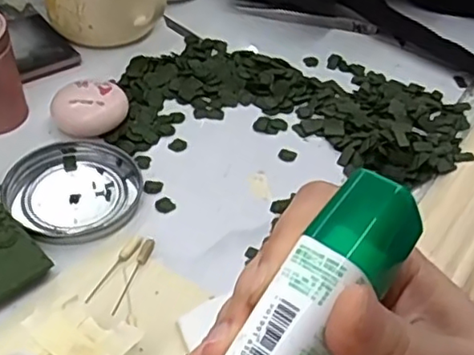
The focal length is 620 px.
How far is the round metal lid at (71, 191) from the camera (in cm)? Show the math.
Opposite edges: (0, 191), (143, 191)
Physical span ≈ 8.6 cm
Span in pixels = 143 − 0 = 143 px
Depth = focal length × physical span ÷ span in pixels = 620 × 8.6 ÷ 143 = 37.3 cm
